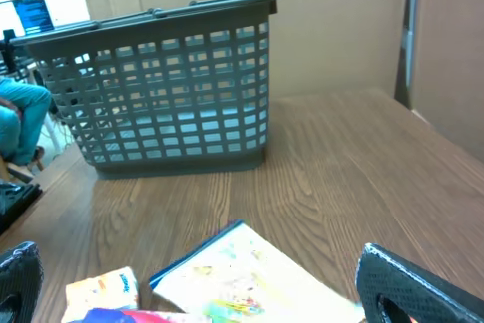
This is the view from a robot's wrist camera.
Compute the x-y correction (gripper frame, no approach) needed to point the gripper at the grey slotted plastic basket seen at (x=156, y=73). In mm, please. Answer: Left by 68 mm, down by 40 mm
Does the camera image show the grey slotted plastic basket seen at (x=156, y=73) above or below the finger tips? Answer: Above
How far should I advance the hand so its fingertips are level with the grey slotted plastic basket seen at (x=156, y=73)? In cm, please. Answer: 42.4 cm
